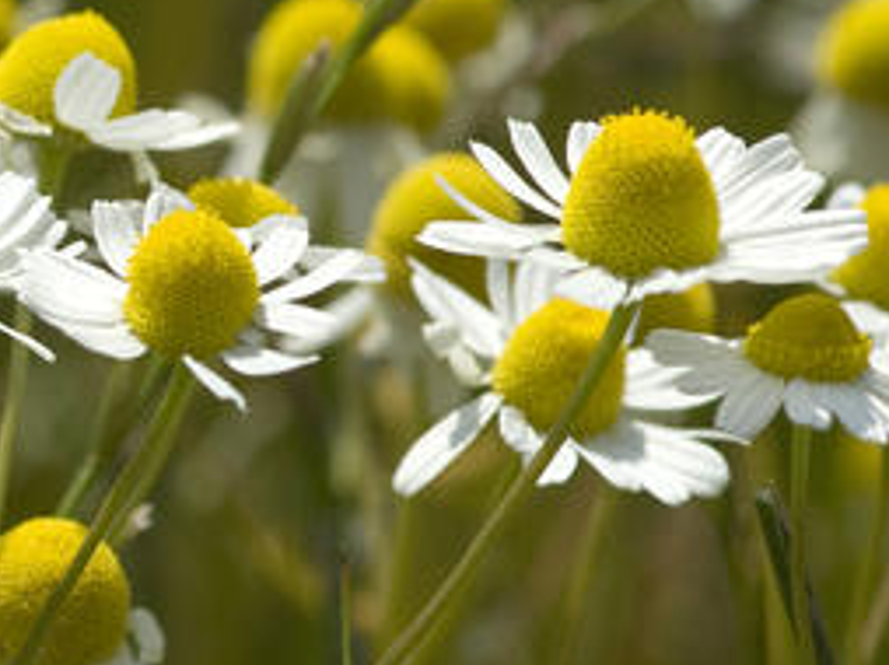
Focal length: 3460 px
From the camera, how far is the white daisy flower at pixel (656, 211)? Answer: about 17.5 cm
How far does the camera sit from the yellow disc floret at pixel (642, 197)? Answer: about 17.5 cm
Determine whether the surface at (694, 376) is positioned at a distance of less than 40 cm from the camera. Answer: yep
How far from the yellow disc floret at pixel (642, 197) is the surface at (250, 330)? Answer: about 2.1 cm
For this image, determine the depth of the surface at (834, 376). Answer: about 18.2 cm
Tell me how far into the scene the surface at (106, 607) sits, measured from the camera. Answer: about 18.0 cm
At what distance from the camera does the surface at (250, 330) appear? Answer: about 17.8 cm
